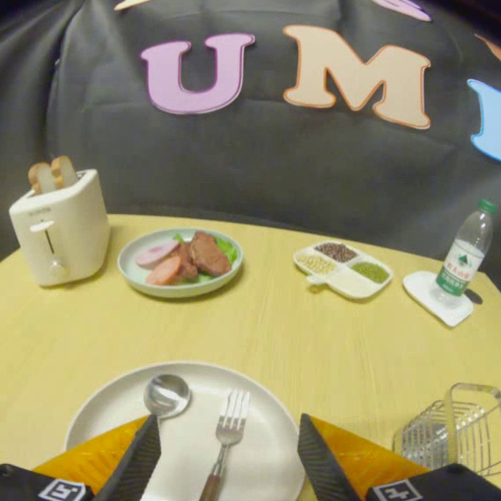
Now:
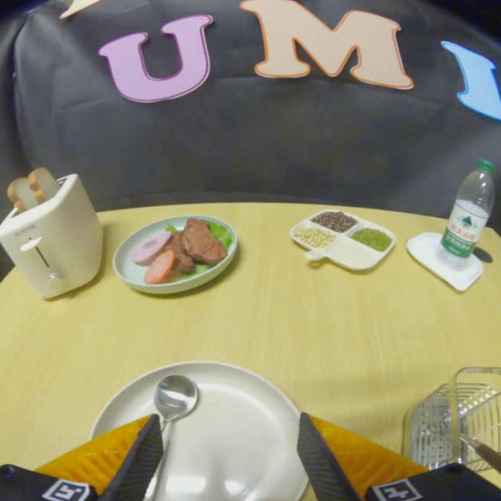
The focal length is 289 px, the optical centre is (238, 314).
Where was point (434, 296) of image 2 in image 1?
[424, 327]
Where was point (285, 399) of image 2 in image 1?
[280, 405]
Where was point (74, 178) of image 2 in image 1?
[93, 173]
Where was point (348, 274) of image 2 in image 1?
[345, 301]
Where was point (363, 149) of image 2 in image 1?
[372, 186]
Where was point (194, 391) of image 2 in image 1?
[187, 392]
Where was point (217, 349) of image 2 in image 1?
[213, 355]
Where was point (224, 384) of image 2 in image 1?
[218, 387]
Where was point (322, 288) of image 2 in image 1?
[320, 311]
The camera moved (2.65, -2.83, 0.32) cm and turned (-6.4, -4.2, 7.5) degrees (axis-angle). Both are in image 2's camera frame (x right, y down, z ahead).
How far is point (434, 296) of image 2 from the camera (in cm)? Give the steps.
Match in image 1: (424, 327)
Lens distortion: too large to triangulate
Depth by eye ≈ 36.7 cm
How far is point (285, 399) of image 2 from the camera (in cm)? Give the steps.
Match in image 1: (280, 405)
Lens distortion: too large to triangulate
Depth by eye ≈ 26.8 cm
